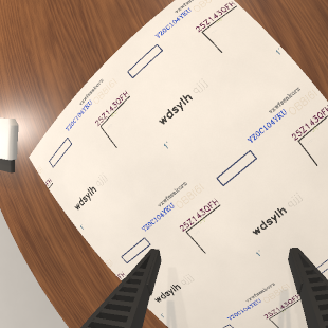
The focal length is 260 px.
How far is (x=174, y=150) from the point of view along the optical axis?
177 mm

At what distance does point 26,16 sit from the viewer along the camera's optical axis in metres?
0.211

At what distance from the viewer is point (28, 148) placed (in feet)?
0.714

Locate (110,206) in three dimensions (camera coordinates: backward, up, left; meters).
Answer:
(-0.196, -0.032, 0.042)

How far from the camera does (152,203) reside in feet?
0.608

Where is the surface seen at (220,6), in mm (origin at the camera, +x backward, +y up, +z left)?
(-158, 112, -35)

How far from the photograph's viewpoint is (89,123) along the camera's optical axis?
195 millimetres

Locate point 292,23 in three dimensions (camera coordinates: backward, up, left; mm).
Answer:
(-145, 99, -83)

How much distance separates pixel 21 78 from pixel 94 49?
85 millimetres

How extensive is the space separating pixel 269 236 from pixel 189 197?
6.2cm

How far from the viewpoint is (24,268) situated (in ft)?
1.692

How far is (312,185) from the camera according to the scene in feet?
0.496

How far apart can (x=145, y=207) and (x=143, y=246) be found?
3.1 centimetres

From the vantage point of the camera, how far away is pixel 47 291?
233 millimetres

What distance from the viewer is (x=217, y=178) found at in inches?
6.69
